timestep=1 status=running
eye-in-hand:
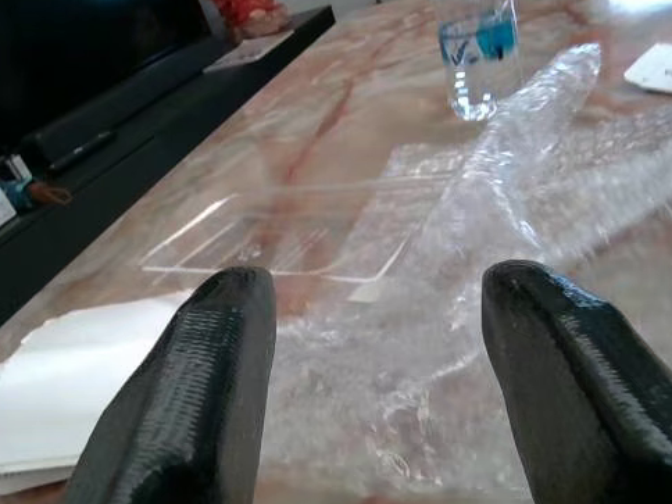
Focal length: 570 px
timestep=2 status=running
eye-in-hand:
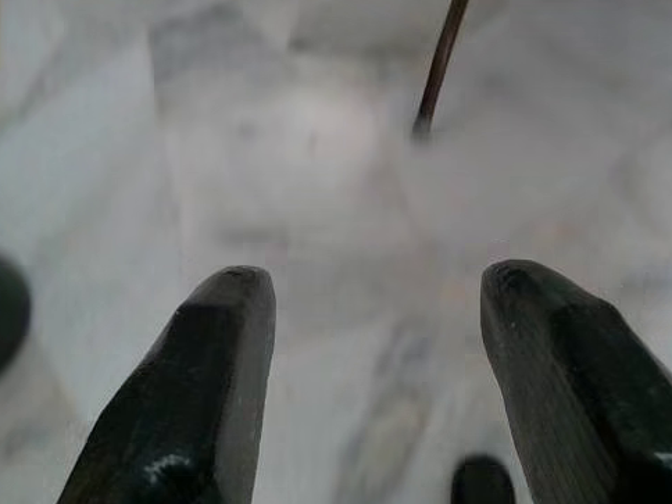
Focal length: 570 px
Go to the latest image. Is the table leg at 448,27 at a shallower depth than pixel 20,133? Yes.
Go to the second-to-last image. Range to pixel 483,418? 18.9 centimetres.
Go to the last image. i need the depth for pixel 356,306 75.2 centimetres.
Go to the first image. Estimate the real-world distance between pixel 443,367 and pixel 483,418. 2.4 centimetres.
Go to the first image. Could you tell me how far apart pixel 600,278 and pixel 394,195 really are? 13.8 centimetres.
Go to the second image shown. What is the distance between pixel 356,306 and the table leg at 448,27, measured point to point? 39.4 centimetres.
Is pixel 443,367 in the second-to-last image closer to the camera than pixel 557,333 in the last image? No.
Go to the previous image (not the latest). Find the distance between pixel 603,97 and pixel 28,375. 37.0 centimetres.
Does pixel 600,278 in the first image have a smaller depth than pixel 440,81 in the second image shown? Yes.
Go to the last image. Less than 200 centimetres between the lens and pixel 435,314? Yes.
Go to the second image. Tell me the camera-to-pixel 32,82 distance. 94.8 centimetres.
